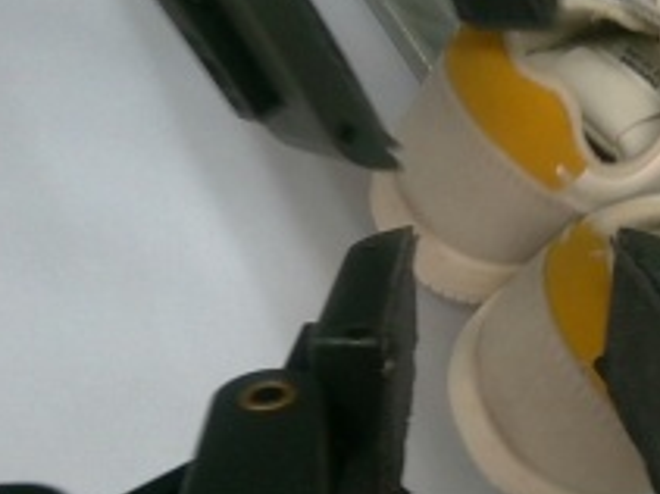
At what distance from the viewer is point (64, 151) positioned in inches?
8.96

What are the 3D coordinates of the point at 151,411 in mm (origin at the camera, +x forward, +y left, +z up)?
(191, 46, -44)

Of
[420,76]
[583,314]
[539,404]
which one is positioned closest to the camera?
[583,314]

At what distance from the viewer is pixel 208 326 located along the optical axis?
0.202 metres

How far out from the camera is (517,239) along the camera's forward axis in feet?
0.538

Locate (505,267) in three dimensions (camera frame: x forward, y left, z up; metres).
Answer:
(0.173, -0.046, -0.005)

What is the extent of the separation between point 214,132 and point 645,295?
0.571 feet

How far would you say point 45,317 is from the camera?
20.3 cm

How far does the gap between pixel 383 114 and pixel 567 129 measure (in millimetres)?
97

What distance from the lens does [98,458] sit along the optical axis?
0.608 feet

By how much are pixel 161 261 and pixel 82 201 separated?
3.1cm

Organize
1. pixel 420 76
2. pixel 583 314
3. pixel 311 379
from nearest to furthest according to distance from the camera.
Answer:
pixel 311 379, pixel 583 314, pixel 420 76

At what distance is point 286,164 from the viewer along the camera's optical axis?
0.228 metres

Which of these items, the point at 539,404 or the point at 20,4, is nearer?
the point at 539,404

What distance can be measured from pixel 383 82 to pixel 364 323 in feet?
0.598

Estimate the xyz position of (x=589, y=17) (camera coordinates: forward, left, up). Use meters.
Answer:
(0.168, -0.067, 0.060)

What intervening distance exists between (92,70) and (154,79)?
20 millimetres

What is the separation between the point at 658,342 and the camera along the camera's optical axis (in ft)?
0.258

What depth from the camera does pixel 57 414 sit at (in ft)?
0.624

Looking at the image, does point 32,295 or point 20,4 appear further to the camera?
point 20,4

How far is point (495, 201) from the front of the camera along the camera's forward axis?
6.24 inches

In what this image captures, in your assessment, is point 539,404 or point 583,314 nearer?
point 583,314
